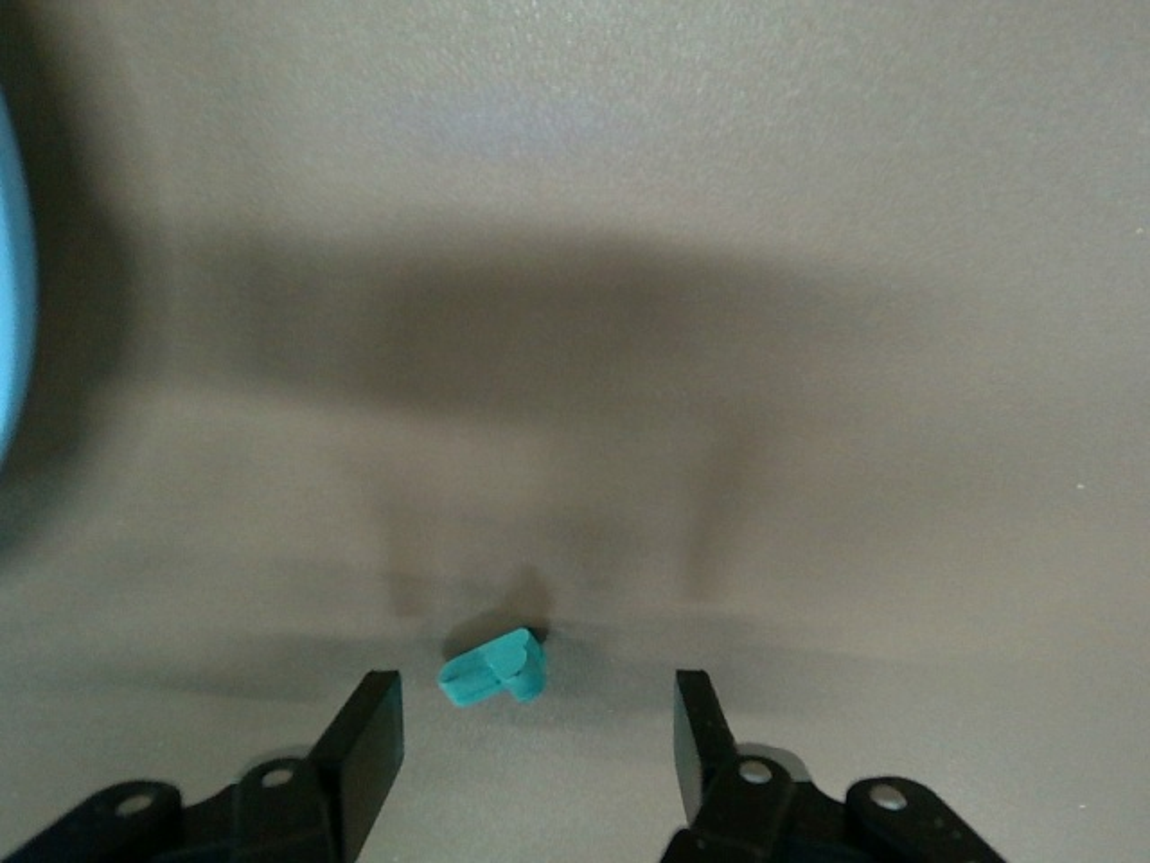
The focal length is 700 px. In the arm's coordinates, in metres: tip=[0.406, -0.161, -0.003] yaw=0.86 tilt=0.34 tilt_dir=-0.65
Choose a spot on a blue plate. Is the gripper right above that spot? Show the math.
Blue plate: at (9, 306)
Going straight down, the gripper lands at: (537, 681)
Gap right in the picture: about -0.073 m
Gap up in the picture: about 0.101 m
Picture right, in the arm's axes = (cos(yaw), sin(yaw)) = (cos(0.86), sin(0.86)) = (0.652, 0.758)
Picture up, in the arm's axes = (-sin(yaw), cos(yaw)) = (-0.758, 0.652)
Move = gap right * picture right + gap up * picture up = -0.073 * (0.652, 0.758) + 0.101 * (-0.758, 0.652) = (-0.124, 0.011) m
Target = tip + move = (0.406, -0.161) + (-0.124, 0.011) = (0.282, -0.150) m
Length of the move = sqrt((-0.124)^2 + 0.011^2) = 0.124 m
Lined up (within 0.02 m)? 0.124 >= 0.02, so no
